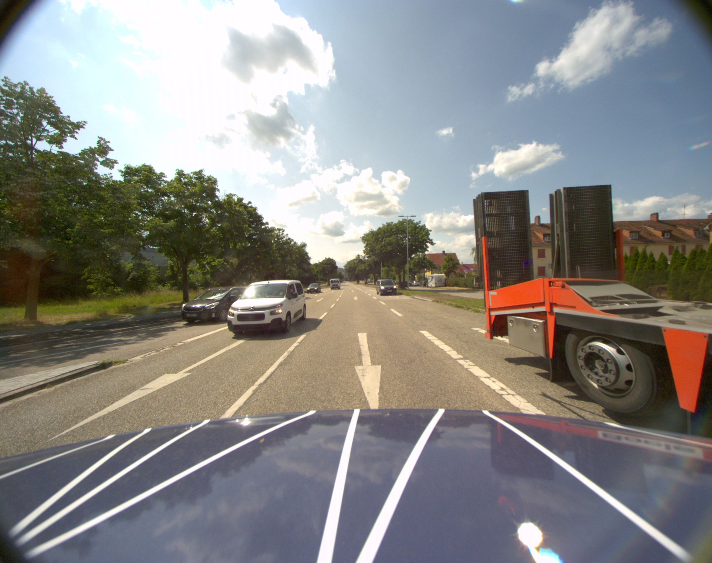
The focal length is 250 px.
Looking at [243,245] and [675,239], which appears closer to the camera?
[243,245]

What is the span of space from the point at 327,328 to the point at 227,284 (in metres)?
46.6

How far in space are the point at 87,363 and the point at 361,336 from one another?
22.2 feet

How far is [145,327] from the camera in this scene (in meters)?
11.1

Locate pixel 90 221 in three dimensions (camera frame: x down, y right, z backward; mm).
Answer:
(-3080, -13107, -12284)

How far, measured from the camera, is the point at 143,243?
49.0ft

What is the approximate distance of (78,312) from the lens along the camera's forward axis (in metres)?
16.5

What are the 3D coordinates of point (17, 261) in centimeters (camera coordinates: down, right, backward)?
(-203, -3060, -2253)

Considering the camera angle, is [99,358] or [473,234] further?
[99,358]

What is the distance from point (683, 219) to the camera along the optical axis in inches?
1636

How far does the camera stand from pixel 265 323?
7.33 metres

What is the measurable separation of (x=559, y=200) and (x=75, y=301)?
110 feet

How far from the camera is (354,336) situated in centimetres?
782

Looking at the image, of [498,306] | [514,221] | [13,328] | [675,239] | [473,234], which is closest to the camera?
[498,306]

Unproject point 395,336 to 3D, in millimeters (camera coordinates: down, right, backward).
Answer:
(1575, 1172, -7623)

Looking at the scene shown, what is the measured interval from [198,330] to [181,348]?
362 centimetres

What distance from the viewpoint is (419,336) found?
290 inches

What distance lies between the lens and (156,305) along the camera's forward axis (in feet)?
67.0

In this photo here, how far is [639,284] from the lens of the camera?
1975 centimetres

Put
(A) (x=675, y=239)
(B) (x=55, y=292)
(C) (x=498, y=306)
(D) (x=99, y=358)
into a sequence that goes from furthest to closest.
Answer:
(A) (x=675, y=239) > (B) (x=55, y=292) > (D) (x=99, y=358) > (C) (x=498, y=306)

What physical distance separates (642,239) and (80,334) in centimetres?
6202

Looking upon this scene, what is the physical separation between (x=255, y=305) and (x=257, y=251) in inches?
980

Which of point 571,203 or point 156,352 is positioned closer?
point 571,203
